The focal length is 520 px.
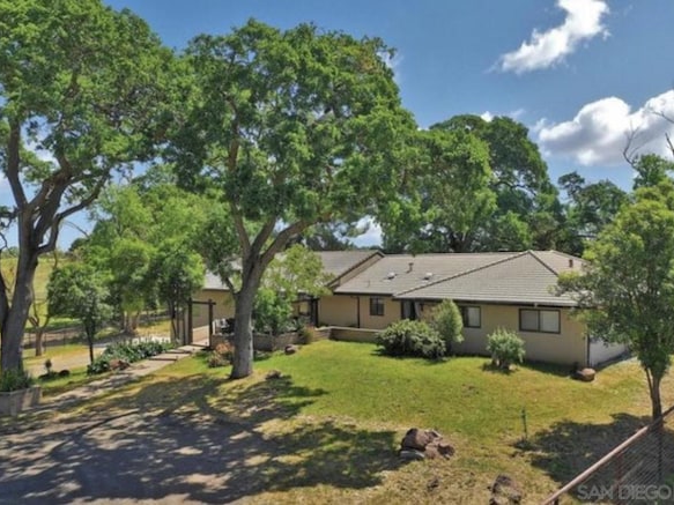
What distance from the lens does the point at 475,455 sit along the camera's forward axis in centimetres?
1145

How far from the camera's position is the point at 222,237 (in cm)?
2229

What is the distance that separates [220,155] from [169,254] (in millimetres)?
10445

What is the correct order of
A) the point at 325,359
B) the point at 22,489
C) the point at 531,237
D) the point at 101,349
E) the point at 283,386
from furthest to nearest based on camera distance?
the point at 531,237
the point at 101,349
the point at 325,359
the point at 283,386
the point at 22,489

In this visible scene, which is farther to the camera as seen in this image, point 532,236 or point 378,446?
point 532,236

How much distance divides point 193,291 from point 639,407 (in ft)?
67.0

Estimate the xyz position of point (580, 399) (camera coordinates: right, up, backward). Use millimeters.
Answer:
(7537, -4534, -15771)

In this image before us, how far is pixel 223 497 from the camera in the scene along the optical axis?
981cm

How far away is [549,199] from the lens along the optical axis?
47.0m

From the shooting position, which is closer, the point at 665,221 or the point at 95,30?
the point at 665,221

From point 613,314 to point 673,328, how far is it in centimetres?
129

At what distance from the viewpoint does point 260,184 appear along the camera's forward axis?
14419mm

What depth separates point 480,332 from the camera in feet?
74.3

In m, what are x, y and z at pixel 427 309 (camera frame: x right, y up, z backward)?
(4.32, -2.71, -24.62)

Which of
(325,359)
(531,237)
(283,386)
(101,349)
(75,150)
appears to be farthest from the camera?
(531,237)

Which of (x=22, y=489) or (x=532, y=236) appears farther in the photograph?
(x=532, y=236)

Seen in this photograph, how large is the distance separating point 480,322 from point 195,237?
13.0 meters

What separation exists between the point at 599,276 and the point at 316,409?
870 centimetres

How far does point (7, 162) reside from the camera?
18.4 metres

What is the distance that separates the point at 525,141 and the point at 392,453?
4184cm

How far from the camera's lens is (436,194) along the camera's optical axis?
1689 centimetres

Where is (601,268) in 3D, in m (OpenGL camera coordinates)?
(6.66, -0.41, -12.82)

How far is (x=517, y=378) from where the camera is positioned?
707 inches
